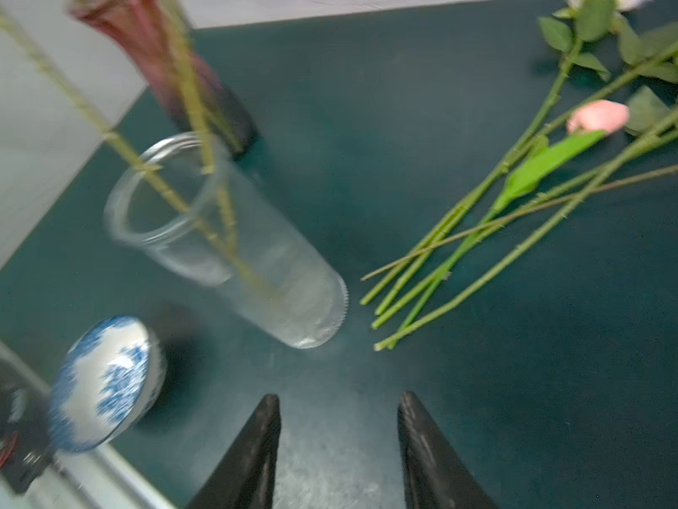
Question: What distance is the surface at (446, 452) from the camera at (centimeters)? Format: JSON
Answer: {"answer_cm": 7}

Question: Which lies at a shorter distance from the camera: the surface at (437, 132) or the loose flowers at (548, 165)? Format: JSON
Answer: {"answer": "loose flowers at (548, 165)"}

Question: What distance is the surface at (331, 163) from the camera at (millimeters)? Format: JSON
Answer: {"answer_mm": 398}

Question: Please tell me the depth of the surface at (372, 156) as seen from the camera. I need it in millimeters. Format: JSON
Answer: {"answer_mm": 384}

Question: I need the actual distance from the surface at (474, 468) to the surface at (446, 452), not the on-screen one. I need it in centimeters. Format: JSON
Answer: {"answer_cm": 20}

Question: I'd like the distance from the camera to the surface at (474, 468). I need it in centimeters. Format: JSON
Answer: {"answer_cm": 22}

